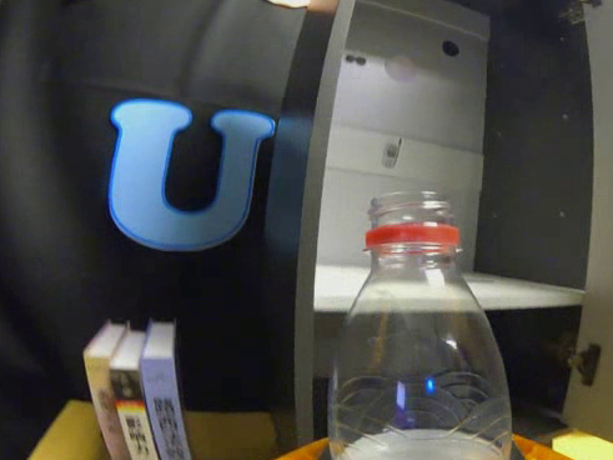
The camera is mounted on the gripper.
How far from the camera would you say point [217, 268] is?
About 72.7 cm.
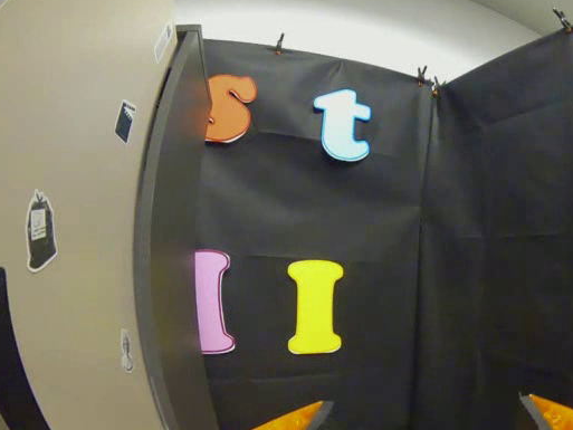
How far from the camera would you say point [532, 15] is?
About 154.7 cm.
